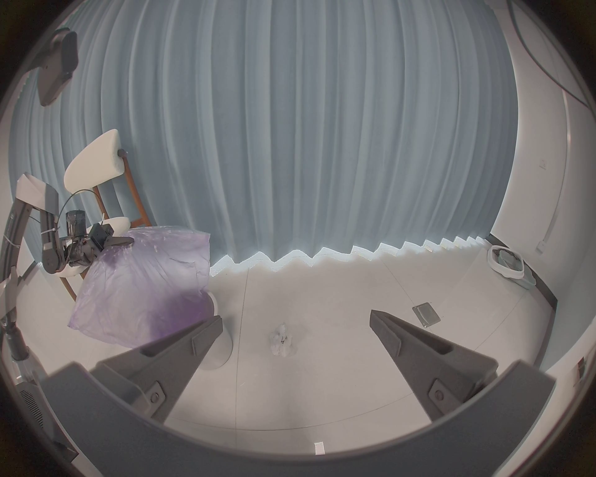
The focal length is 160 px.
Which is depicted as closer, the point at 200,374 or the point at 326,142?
the point at 200,374

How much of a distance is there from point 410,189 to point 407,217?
17.6 centimetres

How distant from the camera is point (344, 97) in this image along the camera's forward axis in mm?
512

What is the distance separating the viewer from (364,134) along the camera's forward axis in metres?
0.583

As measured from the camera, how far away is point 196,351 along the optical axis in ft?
0.199

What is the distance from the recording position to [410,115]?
53.7cm

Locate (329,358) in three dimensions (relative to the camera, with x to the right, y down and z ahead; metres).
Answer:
(0.112, 0.416, 0.478)

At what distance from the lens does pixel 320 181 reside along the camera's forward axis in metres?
0.675

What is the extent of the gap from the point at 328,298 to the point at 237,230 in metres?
0.540

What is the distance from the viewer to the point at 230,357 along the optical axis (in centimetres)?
47.3

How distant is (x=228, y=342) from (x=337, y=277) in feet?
1.911

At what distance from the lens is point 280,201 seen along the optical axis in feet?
2.390

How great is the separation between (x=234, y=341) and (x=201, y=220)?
56.7 cm

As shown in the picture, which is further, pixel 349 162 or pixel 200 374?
pixel 349 162

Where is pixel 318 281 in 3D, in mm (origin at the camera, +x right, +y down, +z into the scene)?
(106, 212, 791)

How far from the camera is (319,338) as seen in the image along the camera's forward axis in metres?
0.545

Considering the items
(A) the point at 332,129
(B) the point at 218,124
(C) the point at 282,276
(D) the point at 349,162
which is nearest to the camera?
(B) the point at 218,124

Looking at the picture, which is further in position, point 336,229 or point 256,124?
point 336,229

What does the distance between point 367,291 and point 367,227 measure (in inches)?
13.97

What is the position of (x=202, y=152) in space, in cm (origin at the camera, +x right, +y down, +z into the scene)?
(-42.2, -38.8, 59.9)

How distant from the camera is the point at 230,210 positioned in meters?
0.689

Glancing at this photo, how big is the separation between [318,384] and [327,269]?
0.554 meters

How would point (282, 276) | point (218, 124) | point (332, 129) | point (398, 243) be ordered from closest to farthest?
1. point (218, 124)
2. point (332, 129)
3. point (282, 276)
4. point (398, 243)
